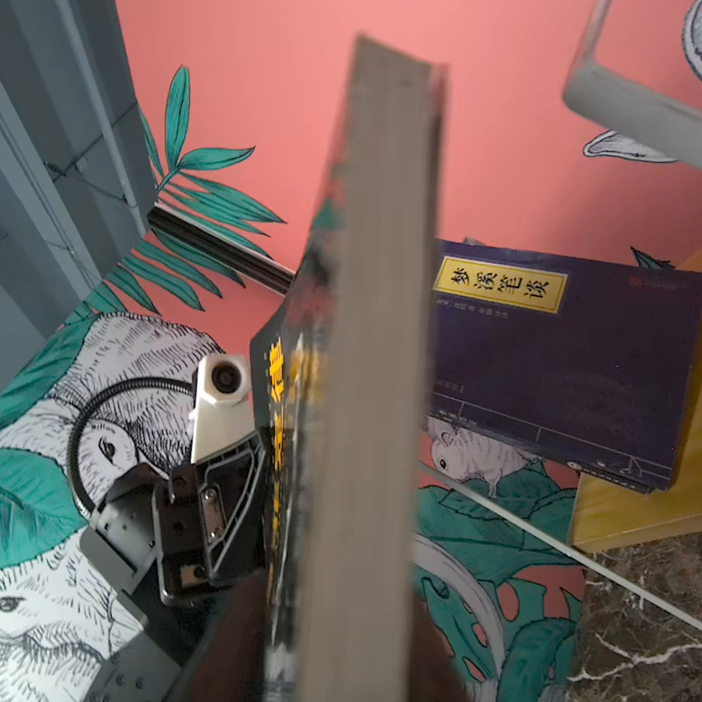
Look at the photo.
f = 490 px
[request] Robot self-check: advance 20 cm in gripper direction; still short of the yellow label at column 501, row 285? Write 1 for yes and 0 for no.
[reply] 1
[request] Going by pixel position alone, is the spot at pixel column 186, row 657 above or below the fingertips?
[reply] below
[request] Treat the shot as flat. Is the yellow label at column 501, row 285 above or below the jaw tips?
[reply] above
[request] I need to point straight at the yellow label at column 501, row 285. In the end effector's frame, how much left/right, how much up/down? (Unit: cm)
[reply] right 13.0, down 5.7
